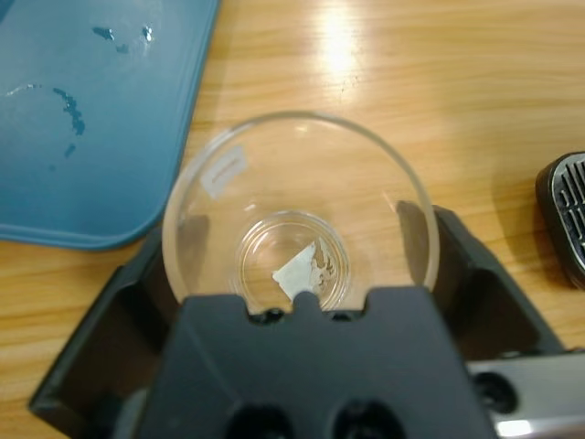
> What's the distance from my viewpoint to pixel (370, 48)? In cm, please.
Somewhere near 19.8cm.
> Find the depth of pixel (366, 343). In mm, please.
I'd say 48mm.
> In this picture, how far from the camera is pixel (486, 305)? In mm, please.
Around 76mm.
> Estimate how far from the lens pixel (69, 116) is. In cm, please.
Maybe 15.8cm.
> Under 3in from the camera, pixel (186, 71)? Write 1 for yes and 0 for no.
0
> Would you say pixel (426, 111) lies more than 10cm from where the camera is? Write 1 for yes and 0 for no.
1
